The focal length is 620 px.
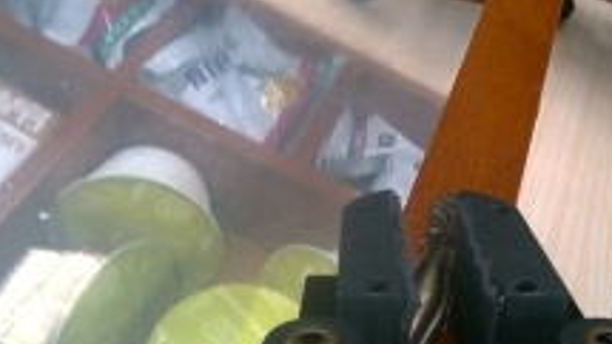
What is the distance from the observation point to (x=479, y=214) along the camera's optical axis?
99mm

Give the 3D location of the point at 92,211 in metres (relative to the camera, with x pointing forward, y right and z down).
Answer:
(0.172, -0.057, 0.011)

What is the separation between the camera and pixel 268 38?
216mm

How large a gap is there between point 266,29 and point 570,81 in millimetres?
226

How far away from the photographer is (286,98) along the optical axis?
0.645ft

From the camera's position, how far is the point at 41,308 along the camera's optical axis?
146 millimetres

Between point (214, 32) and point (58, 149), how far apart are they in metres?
0.066

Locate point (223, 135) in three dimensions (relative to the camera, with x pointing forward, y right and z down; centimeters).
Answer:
(18.8, -2.4, -1.1)

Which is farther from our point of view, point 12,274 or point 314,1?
point 314,1

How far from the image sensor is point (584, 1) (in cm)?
41.6

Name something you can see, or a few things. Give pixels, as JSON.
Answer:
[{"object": "metal clasp", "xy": [425, 291]}]

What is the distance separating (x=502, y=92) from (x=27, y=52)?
0.496ft

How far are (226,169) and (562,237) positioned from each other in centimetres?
18.8

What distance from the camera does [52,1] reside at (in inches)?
8.96

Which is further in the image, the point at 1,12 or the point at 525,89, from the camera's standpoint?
the point at 1,12

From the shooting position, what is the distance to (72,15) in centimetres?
22.4

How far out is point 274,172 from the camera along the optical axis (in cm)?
17.8

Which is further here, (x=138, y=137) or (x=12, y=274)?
(x=138, y=137)
